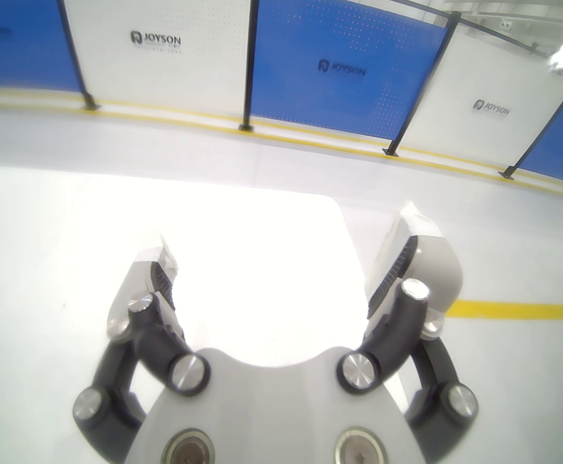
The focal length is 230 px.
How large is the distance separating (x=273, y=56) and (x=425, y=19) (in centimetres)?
116.3

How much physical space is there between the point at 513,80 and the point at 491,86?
19.6 cm

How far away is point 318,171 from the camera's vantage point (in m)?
1.79

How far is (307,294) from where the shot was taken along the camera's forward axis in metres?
0.31

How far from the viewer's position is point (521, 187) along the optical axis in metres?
2.28

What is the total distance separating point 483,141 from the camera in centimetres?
211.4

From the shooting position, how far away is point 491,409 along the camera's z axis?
0.92 m

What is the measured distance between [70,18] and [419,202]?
3.03m

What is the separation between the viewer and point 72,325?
241 mm

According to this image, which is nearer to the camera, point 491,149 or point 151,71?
point 151,71

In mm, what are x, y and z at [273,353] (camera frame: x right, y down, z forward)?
(-10, 134, 258)

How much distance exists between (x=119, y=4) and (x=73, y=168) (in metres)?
1.24

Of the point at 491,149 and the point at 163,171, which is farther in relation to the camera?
the point at 491,149

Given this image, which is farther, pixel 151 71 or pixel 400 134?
pixel 400 134

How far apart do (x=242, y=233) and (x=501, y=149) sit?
306.8cm

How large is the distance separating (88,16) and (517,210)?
12.815 ft

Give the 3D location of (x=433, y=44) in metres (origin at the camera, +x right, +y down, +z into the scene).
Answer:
(1.176, -1.445, 1.565)

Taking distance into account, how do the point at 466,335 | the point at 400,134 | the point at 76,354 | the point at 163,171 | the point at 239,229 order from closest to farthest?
the point at 76,354
the point at 239,229
the point at 466,335
the point at 163,171
the point at 400,134

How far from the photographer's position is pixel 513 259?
59.20 inches

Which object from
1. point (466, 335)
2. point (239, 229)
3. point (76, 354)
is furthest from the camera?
point (466, 335)

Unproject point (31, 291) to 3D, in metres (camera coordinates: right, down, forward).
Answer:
(-0.301, 0.073, 0.254)

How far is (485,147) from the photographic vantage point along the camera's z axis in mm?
2157

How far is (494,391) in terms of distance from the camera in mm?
972
